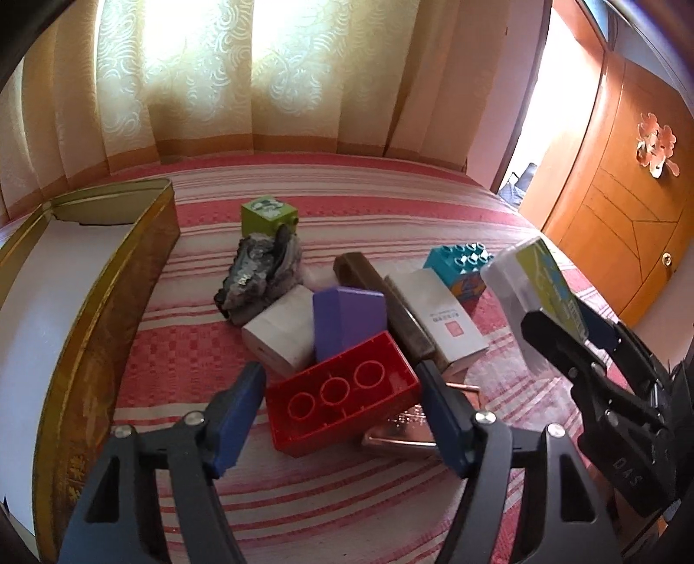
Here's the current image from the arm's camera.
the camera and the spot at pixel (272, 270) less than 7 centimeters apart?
No

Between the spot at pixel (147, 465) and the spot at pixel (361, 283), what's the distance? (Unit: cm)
15.0 centimeters

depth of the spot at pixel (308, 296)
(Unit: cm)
15.5 centimeters

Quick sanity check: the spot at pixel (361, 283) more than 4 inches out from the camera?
Yes

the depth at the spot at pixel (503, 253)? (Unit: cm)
11.8 centimeters

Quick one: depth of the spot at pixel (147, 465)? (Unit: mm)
55 millimeters

